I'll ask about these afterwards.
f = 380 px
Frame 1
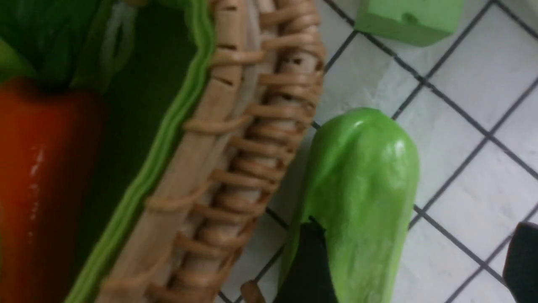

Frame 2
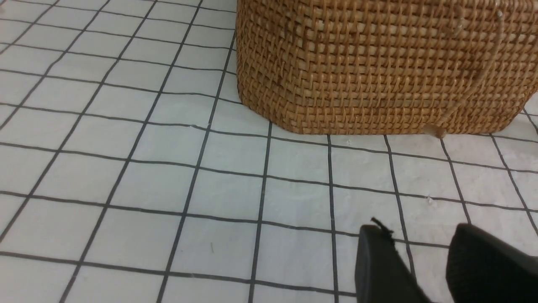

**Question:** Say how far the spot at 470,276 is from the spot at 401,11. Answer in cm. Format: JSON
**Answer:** {"answer_cm": 18.5}

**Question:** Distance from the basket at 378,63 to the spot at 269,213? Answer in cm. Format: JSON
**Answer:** {"answer_cm": 12.7}

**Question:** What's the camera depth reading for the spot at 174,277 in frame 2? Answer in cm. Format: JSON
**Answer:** {"answer_cm": 21.3}

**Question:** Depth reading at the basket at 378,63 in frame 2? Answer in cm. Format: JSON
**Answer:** {"answer_cm": 26.1}

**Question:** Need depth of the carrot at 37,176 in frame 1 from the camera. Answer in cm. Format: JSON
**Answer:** {"answer_cm": 14.9}

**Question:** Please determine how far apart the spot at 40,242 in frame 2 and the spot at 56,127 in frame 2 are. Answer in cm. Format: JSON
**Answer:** {"answer_cm": 9.7}

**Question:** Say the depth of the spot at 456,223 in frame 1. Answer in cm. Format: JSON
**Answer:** {"answer_cm": 18.6}

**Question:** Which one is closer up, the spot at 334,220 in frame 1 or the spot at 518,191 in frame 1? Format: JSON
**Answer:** {"answer": "spot at 334,220 in frame 1"}

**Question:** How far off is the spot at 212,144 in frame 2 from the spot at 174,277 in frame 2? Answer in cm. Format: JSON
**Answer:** {"answer_cm": 10.6}

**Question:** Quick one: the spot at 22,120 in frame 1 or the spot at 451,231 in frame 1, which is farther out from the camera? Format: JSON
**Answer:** {"answer": "spot at 451,231 in frame 1"}

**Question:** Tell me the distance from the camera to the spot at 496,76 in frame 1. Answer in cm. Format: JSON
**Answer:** {"answer_cm": 17.8}

